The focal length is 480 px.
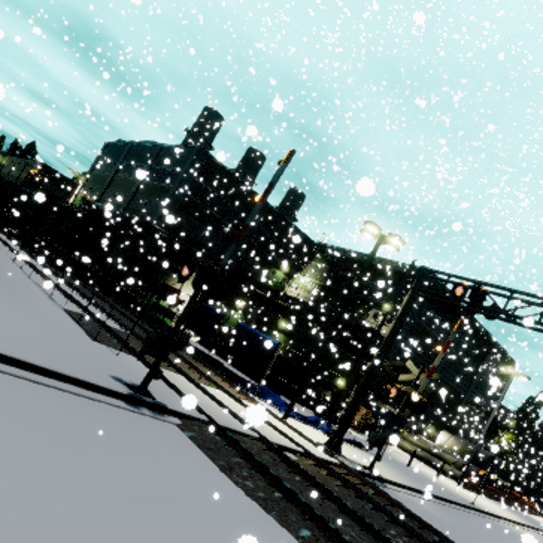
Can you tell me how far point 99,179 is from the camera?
59241 mm

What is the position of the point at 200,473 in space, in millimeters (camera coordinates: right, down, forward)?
(-1414, 4182, 9565)

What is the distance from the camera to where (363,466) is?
19.0 m

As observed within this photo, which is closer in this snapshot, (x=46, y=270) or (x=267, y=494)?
(x=267, y=494)

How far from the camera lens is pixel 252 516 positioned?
854 centimetres

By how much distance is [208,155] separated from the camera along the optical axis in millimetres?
44506

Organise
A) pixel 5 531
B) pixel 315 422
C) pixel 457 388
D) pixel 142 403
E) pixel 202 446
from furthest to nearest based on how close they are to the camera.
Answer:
pixel 457 388 > pixel 315 422 > pixel 142 403 > pixel 202 446 > pixel 5 531

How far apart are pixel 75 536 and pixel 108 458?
274 centimetres

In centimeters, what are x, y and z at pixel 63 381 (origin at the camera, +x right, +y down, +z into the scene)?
(-454, 251, 1092)

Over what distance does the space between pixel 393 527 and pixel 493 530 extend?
46.5 ft

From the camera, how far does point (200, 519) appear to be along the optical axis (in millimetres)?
7393

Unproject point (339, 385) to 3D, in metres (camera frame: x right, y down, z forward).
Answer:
(5.53, 9.22, 36.79)

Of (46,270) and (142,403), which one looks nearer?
(46,270)

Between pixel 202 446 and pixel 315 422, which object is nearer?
pixel 202 446

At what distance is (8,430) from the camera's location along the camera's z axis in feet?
24.2

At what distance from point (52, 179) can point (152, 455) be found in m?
82.6

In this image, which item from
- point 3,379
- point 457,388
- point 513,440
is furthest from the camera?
point 513,440

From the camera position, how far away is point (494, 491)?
37.2 meters

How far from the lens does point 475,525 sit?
20.7 m

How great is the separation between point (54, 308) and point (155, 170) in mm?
30673

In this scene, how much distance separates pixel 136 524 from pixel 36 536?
152cm

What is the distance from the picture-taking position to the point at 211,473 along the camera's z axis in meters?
9.85

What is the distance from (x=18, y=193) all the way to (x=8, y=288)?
43.0m
